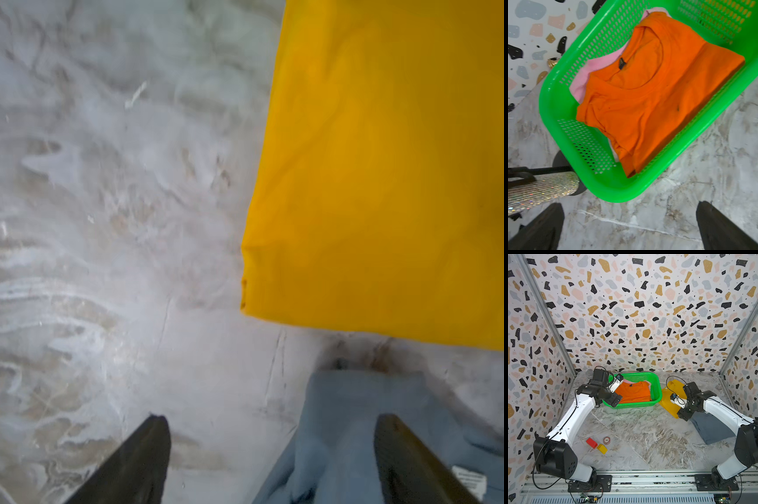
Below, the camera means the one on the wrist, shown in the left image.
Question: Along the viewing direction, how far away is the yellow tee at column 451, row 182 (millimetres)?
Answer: That's 176 mm.

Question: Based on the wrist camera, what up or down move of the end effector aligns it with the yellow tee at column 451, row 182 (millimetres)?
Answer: 48 mm up in the tool frame.

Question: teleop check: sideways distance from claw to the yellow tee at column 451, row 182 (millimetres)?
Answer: From here, 105 mm to the right.

